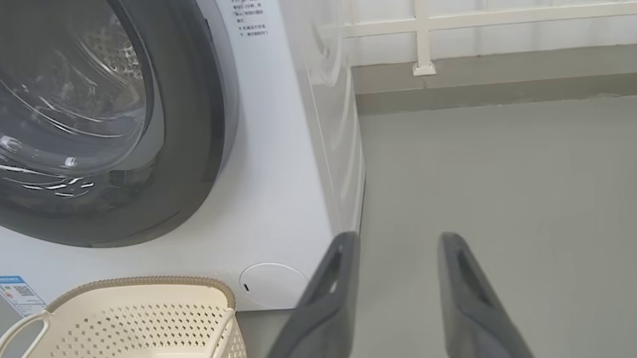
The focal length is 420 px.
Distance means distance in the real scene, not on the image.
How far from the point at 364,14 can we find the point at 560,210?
913 mm

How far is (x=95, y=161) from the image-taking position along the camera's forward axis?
593 millimetres

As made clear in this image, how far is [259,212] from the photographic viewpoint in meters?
0.589

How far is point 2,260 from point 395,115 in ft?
3.274

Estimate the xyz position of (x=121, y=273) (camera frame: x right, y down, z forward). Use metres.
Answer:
(-0.306, 0.150, 0.698)

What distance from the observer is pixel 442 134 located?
3.786 feet

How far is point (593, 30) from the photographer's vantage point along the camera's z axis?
1338 mm

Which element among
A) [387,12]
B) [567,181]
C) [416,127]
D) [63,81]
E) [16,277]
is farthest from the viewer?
[387,12]

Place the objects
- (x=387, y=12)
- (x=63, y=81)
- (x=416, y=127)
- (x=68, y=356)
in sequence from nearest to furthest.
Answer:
1. (x=63, y=81)
2. (x=68, y=356)
3. (x=416, y=127)
4. (x=387, y=12)

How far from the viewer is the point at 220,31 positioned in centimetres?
46.2

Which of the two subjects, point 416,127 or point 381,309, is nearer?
point 381,309

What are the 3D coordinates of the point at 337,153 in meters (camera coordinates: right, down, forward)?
(0.031, -0.041, 0.688)

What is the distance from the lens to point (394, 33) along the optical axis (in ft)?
4.638

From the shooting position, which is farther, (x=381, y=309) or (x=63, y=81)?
(x=381, y=309)

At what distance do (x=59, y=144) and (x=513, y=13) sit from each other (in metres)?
1.248

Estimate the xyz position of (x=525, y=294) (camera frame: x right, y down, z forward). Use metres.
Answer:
(0.343, 0.194, 0.646)

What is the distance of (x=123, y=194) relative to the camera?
0.557 meters

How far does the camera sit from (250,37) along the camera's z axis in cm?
46.4

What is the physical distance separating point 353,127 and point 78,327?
593mm

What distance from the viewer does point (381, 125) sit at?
1266 millimetres

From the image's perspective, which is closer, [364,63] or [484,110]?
[484,110]

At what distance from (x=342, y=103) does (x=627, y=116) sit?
854mm

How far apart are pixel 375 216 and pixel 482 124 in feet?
1.624
